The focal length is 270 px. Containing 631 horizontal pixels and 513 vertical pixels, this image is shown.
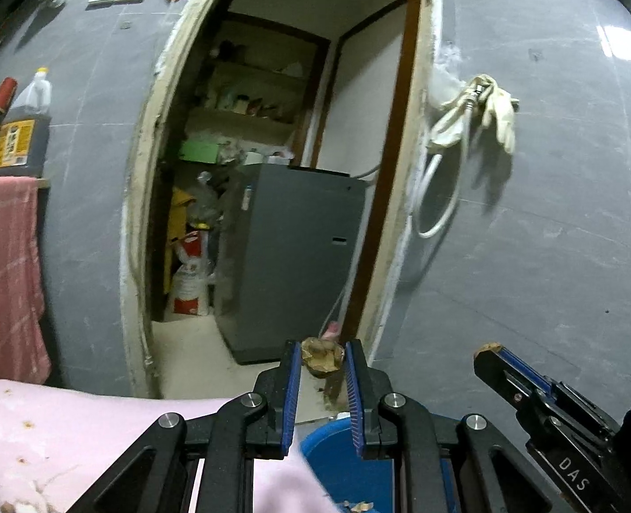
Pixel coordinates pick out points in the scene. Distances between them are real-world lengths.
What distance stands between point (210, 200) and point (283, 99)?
938 millimetres

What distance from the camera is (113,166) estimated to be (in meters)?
0.433

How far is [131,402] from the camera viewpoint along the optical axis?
0.763 feet

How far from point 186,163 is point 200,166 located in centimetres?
9.0

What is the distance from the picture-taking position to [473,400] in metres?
0.591

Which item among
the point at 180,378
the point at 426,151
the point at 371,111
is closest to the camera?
the point at 426,151

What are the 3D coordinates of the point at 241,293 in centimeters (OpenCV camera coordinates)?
(-28.5, 13.8, 101.5)

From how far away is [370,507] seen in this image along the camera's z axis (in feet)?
1.286

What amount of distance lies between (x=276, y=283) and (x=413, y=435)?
103.4cm

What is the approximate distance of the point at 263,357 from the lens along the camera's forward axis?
1152 millimetres

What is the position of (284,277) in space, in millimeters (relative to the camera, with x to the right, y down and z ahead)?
(-124, 84, 1083)

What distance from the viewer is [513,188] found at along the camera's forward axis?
0.569m

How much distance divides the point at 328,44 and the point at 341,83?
0.518 meters

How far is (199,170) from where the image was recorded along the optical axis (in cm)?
145.5

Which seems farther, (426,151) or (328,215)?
(328,215)

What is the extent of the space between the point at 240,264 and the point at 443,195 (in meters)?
0.773

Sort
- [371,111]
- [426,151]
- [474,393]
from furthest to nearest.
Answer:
[371,111] → [426,151] → [474,393]

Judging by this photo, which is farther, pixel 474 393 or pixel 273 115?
pixel 273 115

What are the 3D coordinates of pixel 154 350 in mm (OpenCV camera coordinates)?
(-748, 417, 1044)

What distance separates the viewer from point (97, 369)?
497mm

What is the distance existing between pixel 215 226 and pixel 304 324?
799 millimetres

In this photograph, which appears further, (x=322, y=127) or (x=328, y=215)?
(x=322, y=127)

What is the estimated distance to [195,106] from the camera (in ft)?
4.853
